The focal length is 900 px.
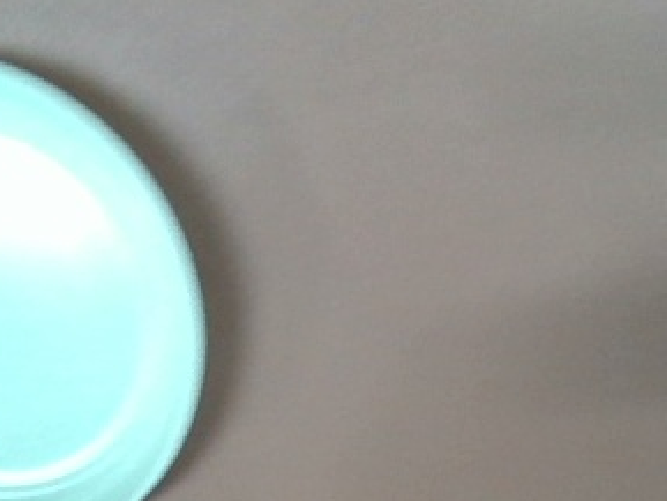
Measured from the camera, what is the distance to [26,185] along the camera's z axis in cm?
34.1

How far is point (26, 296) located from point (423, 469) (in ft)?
0.568

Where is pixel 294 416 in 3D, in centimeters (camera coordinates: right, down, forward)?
(-1.6, 6.7, 35.7)

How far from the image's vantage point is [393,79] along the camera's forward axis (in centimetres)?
33.0

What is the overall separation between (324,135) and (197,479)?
15.0cm

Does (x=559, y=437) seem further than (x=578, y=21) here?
Yes

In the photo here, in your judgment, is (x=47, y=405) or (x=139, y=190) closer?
(x=139, y=190)

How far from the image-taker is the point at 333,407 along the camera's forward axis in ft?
1.166

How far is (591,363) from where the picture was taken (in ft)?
1.126

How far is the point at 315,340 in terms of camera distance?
0.351m

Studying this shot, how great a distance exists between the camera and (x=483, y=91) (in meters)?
0.329

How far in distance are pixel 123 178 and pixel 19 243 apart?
57 mm

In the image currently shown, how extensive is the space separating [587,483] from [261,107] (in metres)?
0.194

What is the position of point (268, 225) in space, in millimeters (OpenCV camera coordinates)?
(-25, -9, 344)

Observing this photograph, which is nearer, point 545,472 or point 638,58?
point 638,58

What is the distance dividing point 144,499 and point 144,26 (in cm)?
19.0

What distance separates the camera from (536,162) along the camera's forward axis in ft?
1.088

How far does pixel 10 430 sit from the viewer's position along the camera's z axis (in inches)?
14.27

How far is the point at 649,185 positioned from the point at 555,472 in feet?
0.381

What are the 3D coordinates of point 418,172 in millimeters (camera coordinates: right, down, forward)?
(31, -28, 336)

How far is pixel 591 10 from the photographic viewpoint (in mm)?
321
